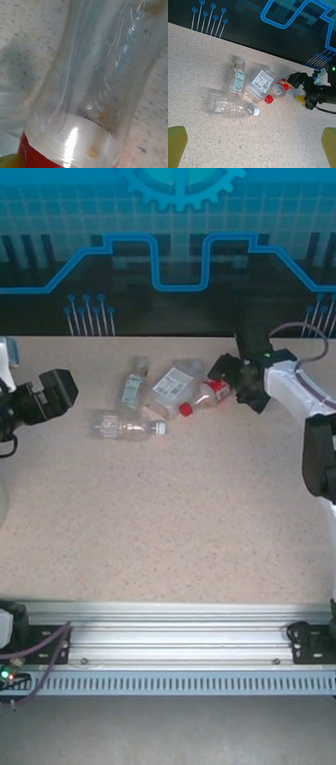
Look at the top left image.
[request] What planar nudge makes the fingers point straight at the plastic bottle at (101,99) (centimetres)? Digits only. Count right and down as positive.
[reply] [-0.9, -0.9]
[request] Ignoring left-right and up-down, how far ahead of the fingers along the gripper's pointing direction is the plastic bottle at (101,99) (centimetres)? Digits only.
[reply] 5.5
